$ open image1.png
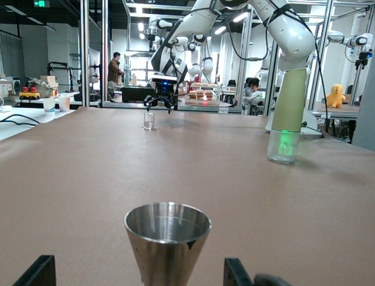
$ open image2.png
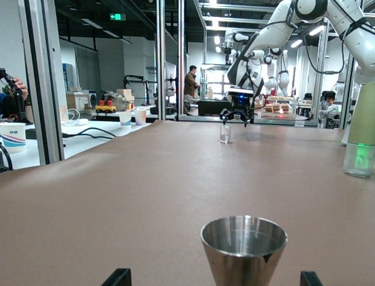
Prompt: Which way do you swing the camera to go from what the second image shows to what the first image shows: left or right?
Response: right

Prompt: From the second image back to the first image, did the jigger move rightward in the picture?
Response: no

